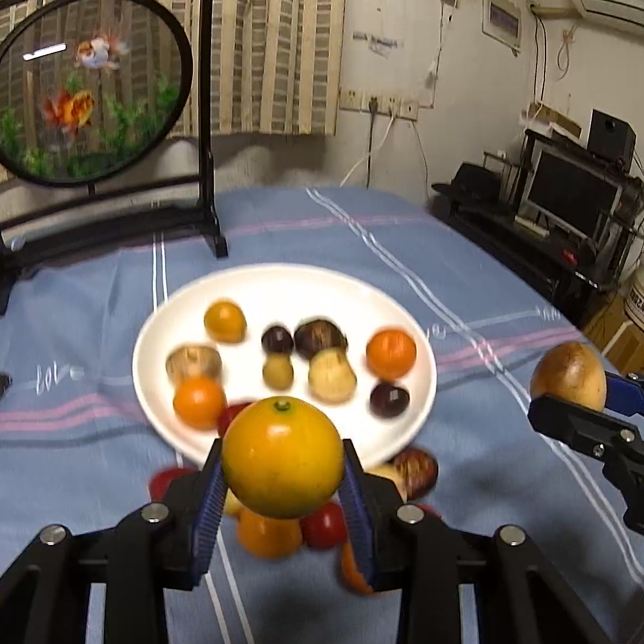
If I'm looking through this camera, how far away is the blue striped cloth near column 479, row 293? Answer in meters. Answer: ~0.409 meters.
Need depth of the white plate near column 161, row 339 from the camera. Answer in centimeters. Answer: ~30.1 centimeters.
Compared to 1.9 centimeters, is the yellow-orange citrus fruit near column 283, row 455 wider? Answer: Yes.
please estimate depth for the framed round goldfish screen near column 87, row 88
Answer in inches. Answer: ~11.7 inches.
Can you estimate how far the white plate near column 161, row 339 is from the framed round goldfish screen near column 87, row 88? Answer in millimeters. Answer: ~361 millimeters.
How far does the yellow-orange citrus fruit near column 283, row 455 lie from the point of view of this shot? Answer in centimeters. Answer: ~8.9 centimeters.
